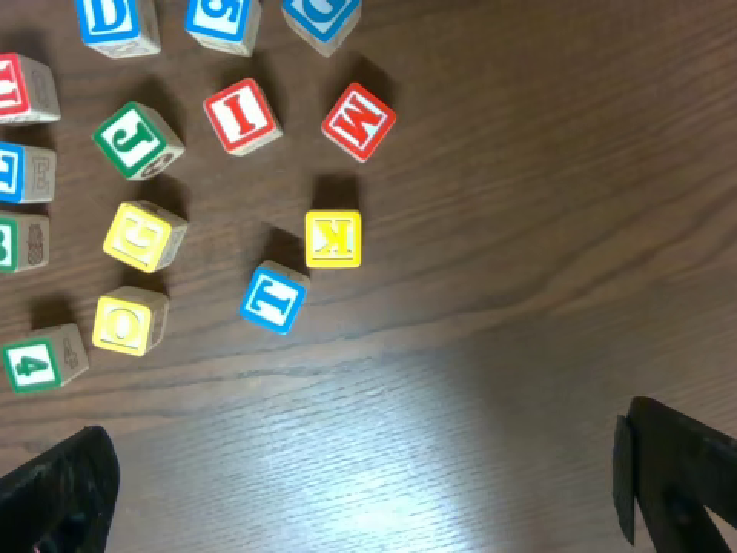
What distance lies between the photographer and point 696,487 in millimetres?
77

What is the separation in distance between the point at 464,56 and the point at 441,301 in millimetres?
144

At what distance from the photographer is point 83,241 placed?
0.969 feet

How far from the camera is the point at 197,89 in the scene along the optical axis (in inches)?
11.15

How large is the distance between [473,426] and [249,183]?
20.8 centimetres

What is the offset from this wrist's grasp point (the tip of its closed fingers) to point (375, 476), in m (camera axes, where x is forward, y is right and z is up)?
(0.234, 0.007, -0.098)

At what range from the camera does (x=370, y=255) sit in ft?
0.995

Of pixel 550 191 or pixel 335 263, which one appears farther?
pixel 550 191

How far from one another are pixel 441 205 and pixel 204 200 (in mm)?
141

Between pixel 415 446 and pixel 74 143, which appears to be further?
pixel 415 446

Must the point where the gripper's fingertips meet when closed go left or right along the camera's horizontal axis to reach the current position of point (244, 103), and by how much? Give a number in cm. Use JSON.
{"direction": "left", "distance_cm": 6.2}

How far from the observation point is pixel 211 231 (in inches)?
11.70

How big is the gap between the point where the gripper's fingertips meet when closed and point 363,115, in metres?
0.203

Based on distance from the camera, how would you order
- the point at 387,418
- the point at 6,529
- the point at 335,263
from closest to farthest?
1. the point at 6,529
2. the point at 335,263
3. the point at 387,418

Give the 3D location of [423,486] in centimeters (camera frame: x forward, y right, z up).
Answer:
(33.1, 3.6, -13.9)

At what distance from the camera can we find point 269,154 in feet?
0.954

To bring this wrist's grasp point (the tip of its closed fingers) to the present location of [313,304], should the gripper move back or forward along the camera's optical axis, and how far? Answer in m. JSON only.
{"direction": "forward", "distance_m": 0.212}

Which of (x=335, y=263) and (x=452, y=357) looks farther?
(x=452, y=357)

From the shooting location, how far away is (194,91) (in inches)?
11.15

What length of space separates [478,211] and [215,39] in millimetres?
173

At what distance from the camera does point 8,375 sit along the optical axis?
27.7cm

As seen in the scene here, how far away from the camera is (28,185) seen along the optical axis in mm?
263

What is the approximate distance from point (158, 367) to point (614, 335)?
288 mm

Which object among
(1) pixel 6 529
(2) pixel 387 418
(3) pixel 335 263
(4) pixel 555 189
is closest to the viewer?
(1) pixel 6 529

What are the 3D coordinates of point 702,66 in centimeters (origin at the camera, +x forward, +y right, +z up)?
(29.1, 19.4, 12.2)

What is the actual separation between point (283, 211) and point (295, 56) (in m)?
0.089

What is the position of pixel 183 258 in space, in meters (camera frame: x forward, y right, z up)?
(0.299, -0.113, 0.011)
